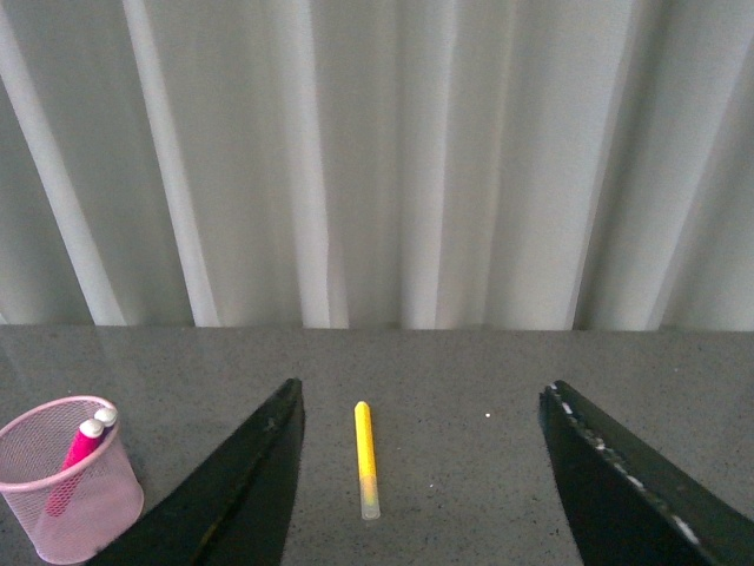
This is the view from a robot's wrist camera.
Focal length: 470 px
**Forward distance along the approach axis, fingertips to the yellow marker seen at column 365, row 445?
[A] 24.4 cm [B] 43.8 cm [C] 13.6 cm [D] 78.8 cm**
[A]

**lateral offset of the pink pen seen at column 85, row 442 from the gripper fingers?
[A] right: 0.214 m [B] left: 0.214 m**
[B]

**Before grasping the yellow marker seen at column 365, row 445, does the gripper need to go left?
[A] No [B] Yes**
[B]

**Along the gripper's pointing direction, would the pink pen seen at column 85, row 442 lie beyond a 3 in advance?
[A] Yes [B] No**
[A]

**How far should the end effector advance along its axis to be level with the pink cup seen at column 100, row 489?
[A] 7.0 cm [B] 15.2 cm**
[B]

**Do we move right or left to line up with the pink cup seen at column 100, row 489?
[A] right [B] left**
[B]

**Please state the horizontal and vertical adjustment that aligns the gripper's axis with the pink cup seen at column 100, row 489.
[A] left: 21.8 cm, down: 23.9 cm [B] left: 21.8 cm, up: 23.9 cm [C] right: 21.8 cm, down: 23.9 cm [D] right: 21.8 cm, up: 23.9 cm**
[A]

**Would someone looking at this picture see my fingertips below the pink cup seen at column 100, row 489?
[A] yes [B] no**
[B]

